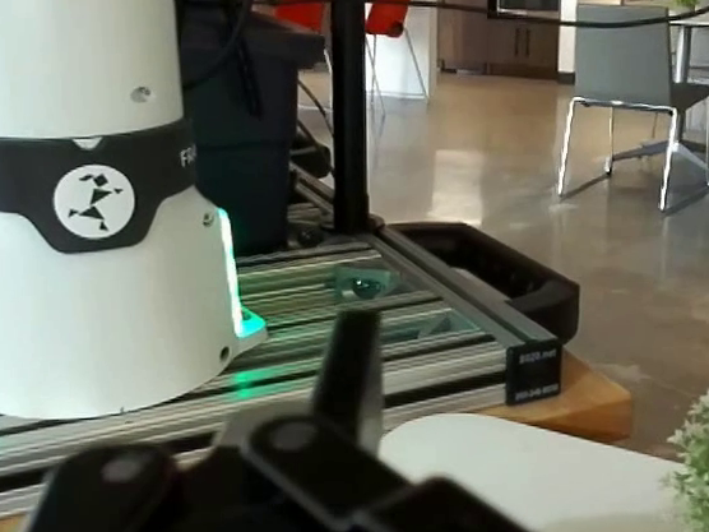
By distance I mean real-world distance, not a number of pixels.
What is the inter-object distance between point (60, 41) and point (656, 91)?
12.489 feet

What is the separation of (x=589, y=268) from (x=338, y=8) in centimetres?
261.7

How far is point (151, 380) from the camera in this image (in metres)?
0.51

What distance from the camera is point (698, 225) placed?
12.028ft

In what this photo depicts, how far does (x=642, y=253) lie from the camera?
3.35 metres

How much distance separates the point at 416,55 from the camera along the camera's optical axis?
20.844ft

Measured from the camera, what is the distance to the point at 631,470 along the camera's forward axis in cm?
46.2

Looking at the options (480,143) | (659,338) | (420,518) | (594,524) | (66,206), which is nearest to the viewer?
(420,518)

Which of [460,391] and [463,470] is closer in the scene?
[463,470]

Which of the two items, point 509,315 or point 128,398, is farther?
point 509,315

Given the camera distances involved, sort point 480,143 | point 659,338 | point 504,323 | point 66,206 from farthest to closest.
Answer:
point 480,143
point 659,338
point 504,323
point 66,206

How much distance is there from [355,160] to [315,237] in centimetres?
7.4

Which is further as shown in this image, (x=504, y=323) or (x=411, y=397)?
(x=504, y=323)

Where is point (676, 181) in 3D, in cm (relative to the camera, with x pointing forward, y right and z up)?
(433.1, 153.9, 40.2)

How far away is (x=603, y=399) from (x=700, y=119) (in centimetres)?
501.1

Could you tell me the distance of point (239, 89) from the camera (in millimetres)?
686

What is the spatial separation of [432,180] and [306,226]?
12.114 feet

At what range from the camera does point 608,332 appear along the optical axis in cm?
269.5

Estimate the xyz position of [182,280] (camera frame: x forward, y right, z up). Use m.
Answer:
(0.512, -0.090, -0.007)

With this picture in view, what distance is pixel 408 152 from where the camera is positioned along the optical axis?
200.63 inches

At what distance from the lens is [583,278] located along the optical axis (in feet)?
10.33

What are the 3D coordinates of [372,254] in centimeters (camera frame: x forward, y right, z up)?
(74.9, 1.6, 0.9)

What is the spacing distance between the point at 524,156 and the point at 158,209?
4.53m
